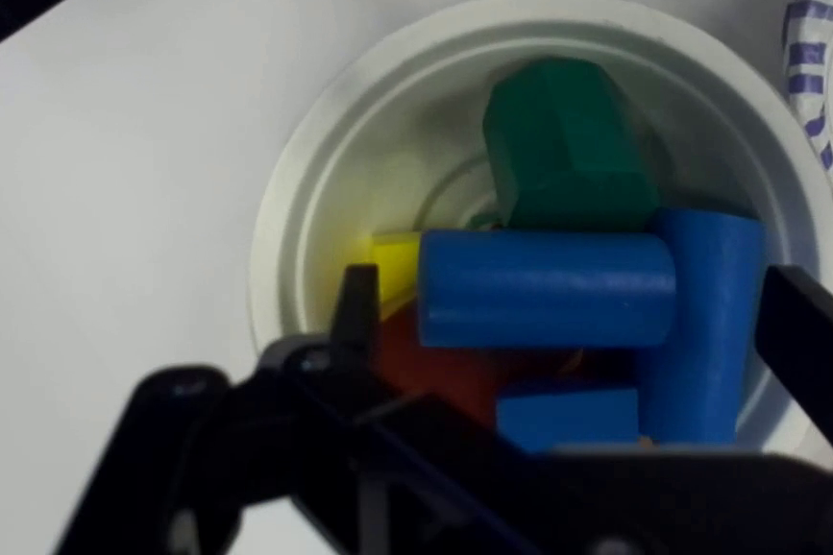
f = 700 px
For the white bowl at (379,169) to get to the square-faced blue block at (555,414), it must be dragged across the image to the right.
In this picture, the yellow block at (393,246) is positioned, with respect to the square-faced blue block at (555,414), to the left.
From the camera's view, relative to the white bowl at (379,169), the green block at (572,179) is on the right.
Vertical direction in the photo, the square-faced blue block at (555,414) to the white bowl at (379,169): up.
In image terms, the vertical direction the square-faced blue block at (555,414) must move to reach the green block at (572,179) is up.
